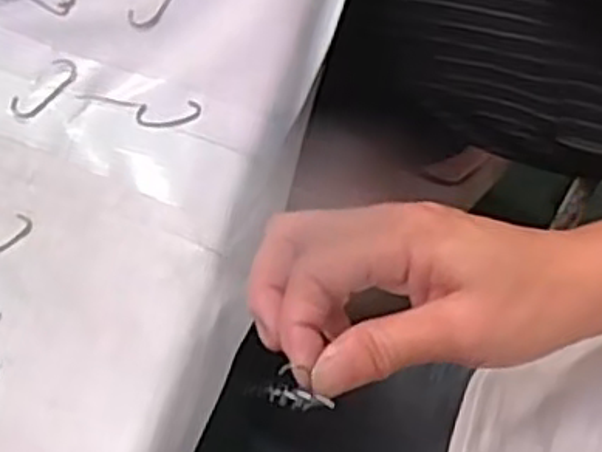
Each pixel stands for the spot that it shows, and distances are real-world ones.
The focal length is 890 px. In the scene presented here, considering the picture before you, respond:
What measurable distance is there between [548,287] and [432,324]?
1.65 inches

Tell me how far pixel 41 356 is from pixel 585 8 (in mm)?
389

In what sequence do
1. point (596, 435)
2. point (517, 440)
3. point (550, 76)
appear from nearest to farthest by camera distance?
point (596, 435) < point (517, 440) < point (550, 76)

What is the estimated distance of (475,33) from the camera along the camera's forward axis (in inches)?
24.37

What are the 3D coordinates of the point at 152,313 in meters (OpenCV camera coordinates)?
(-0.080, 0.047, 0.473)

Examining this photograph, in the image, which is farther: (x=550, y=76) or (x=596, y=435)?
(x=550, y=76)

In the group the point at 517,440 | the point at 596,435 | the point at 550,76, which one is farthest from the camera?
the point at 550,76

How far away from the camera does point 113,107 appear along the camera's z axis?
497mm

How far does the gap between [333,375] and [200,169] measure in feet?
0.695

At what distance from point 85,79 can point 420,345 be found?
0.927 feet

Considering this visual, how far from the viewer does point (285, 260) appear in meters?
0.331

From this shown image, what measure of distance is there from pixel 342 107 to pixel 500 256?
37.1 centimetres

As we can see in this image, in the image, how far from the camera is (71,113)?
0.495 metres

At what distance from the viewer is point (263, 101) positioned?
1.687ft

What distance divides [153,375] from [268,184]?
0.414 ft

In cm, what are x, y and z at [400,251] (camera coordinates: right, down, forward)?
(3.4, 0.9, 31.2)

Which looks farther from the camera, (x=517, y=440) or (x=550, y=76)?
(x=550, y=76)

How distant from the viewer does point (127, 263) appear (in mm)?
477

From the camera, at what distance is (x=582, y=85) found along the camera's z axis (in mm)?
597

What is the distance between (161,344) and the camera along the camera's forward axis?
47.1cm

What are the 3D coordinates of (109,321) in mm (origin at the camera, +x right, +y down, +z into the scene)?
(-103, 51, 469)

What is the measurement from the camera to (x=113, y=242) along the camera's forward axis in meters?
0.479
